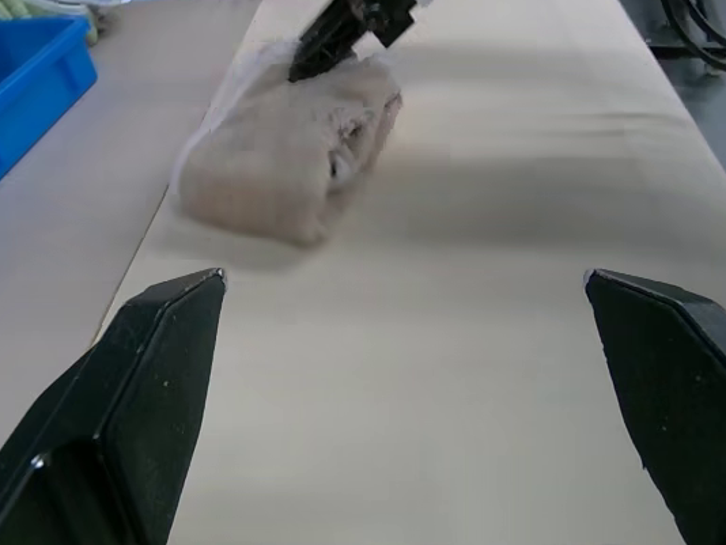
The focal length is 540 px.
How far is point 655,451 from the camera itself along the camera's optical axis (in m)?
0.081

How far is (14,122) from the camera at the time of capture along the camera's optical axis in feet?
1.421

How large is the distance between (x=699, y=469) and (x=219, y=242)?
0.300 m

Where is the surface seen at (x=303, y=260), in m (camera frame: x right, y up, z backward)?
(-0.034, 0.007, -0.311)

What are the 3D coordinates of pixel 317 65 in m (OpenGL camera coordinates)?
(-0.030, 0.135, -0.348)

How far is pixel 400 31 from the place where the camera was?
344mm

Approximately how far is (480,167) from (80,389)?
0.321 meters

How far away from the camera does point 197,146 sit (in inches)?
13.69

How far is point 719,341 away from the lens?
69 millimetres

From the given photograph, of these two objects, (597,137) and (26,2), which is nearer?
(597,137)

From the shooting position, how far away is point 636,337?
0.086 meters

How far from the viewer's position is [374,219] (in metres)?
0.329

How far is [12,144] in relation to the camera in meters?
0.436

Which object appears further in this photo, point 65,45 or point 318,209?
point 65,45

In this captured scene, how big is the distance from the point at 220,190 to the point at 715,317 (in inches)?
11.75

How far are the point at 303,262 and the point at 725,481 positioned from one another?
25.8 cm

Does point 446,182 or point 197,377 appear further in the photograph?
point 446,182

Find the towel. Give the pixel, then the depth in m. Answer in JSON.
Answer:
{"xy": [280, 159], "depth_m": 0.316}
